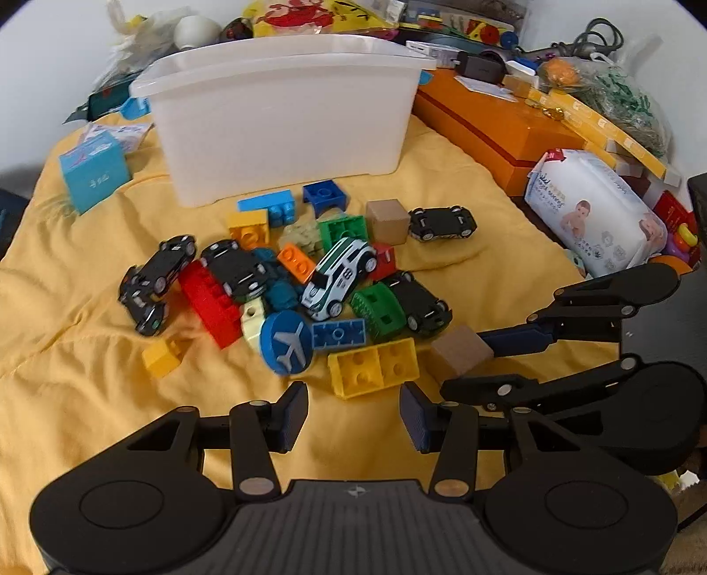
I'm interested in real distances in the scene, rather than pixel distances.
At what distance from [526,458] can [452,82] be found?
1.535 feet

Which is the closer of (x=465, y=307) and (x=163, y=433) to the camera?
(x=163, y=433)

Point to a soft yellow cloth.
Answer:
[66, 310]

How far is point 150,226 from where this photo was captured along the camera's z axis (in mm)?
258

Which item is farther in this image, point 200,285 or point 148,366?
point 200,285

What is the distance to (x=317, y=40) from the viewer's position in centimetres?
29.5

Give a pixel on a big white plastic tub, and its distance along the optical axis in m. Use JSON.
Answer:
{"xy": [283, 115], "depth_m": 0.236}

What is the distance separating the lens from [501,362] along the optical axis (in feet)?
0.676

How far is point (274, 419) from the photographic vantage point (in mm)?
103

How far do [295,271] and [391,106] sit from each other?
0.184 m

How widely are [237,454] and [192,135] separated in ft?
0.837

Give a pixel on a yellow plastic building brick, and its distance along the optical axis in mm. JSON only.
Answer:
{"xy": [374, 366], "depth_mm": 180}

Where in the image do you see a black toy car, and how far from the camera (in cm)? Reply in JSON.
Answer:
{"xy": [442, 223], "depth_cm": 26.8}

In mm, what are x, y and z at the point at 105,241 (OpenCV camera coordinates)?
(-229, -68, 237)

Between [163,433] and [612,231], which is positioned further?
[612,231]

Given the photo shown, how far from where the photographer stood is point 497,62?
1.209 ft

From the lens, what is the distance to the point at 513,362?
20.8 centimetres

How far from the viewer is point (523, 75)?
35.5 cm

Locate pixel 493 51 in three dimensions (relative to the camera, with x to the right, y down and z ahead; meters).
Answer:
(0.244, -0.456, 0.395)

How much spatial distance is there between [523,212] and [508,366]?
0.756 ft

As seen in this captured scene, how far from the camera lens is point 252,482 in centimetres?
6.1
